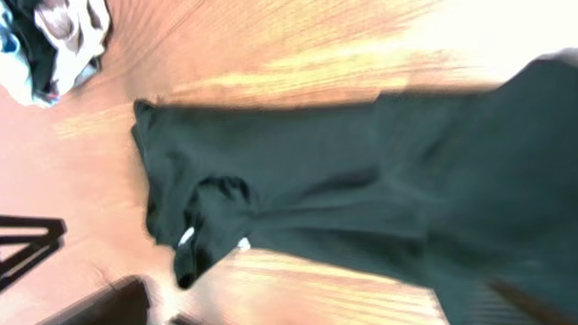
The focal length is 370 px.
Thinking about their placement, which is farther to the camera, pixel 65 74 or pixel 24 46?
pixel 65 74

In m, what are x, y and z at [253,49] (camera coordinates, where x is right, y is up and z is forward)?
(-0.029, 0.097, 0.317)

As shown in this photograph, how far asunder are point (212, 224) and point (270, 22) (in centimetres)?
21.6

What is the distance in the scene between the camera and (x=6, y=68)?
0.521m

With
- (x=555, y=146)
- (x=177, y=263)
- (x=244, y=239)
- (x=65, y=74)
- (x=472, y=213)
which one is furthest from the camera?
(x=65, y=74)

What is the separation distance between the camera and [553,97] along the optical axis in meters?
0.170

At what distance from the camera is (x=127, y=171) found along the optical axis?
0.610 meters

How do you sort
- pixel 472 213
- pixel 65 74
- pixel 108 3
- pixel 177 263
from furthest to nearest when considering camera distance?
pixel 65 74, pixel 108 3, pixel 177 263, pixel 472 213

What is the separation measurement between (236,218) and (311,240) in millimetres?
93

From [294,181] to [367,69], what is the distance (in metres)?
0.108

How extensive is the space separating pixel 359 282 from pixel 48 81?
0.555 metres

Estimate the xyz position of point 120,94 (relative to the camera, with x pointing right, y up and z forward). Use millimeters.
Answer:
(-241, 98, 545)

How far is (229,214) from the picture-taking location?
368 millimetres

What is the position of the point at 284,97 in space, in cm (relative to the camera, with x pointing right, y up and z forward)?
(-0.3, 5.4, 30.8)

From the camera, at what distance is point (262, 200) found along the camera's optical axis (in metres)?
0.333

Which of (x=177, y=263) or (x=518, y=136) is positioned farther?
(x=177, y=263)

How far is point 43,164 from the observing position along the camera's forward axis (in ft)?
3.027

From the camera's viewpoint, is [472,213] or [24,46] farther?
[24,46]

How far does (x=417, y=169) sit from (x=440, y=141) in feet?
0.073

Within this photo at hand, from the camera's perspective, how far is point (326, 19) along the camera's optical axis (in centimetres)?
25.6

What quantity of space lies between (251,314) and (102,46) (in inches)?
16.35

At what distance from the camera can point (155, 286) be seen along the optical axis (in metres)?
0.683

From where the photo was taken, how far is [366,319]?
31.3 cm
